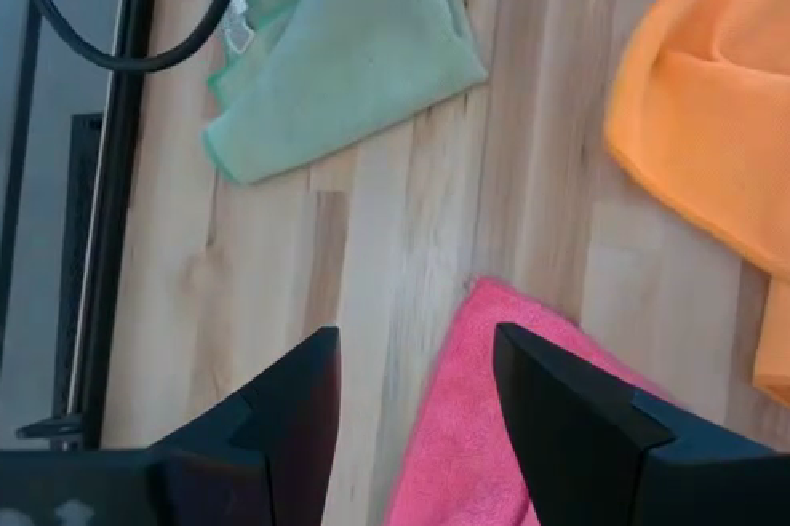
1. the depth at the cloth seen at column 359, row 53 (centimeters)? Tell me briefly.
I'd say 40.9cm.
2. the depth at the orange towel seen at column 739, row 117 (centimeters)? Tell me briefly.
I'd say 30.4cm.
3. the depth at the pink towel seen at column 462, row 494 (centimeters)? Tell me briefly.
I'd say 35.7cm.
4. how far left or right do the fingers have to go to be in line with the pink towel seen at column 462, row 494
I need it in centimeters. Tell me briefly.
Roughly 5.6cm to the right for the pink towel seen at column 462, row 494.
5. how far left-right is the cloth seen at column 359, row 53 relative to the hand
I need it in centimeters. Tell me briefly.
It's 1.7cm to the left.
6. Please state the horizontal and vertical adjustment that aligns the gripper's axis with the orange towel seen at column 739, row 117. I need it in centimeters. Tell me briefly.
Move 21.0cm to the right and 3.0cm up.
